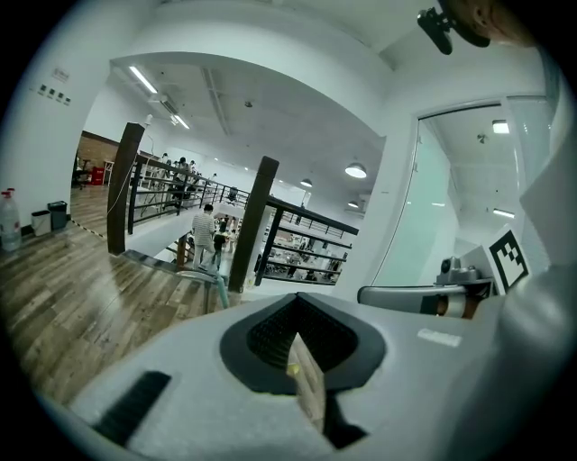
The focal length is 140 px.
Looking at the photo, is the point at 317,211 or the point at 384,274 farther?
the point at 317,211

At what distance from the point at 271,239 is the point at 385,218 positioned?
3.547 feet

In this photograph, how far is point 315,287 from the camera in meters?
1.578

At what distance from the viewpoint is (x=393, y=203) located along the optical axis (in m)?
1.075

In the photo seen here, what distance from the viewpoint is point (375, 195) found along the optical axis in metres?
1.284

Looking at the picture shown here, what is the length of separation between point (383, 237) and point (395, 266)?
1.194ft

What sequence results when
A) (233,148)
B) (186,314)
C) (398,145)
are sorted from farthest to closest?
(233,148)
(398,145)
(186,314)

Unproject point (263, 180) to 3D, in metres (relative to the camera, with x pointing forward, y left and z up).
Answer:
(1.059, 0.243, 0.391)

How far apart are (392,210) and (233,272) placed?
157.1 cm

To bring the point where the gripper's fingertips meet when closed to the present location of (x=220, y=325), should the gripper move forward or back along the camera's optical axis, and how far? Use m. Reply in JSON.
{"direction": "back", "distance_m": 0.054}

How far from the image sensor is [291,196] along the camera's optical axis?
612.4cm

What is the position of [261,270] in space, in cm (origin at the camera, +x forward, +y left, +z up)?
(128.4, 32.1, -41.7)

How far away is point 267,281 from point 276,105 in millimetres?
4059

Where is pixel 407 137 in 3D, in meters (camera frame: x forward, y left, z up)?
(0.975, -1.160, 0.928)

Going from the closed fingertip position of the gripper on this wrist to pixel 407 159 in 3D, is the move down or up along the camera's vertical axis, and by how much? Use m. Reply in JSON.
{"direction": "up", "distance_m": 0.707}

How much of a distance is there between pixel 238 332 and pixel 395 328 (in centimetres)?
7.3

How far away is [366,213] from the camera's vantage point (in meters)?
1.354

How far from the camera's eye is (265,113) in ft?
10.617

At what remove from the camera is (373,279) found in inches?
43.36

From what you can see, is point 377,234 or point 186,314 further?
point 377,234

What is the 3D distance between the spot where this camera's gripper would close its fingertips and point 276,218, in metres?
1.126

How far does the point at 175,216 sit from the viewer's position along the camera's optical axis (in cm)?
216.0

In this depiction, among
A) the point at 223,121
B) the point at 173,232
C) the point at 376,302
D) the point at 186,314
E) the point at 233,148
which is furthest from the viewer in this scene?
the point at 233,148

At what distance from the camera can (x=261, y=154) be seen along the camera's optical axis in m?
5.225

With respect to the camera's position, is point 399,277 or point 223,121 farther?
point 223,121

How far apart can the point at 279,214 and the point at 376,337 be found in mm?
1197

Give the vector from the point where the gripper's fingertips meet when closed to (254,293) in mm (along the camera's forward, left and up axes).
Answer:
(1088, 379, -567)
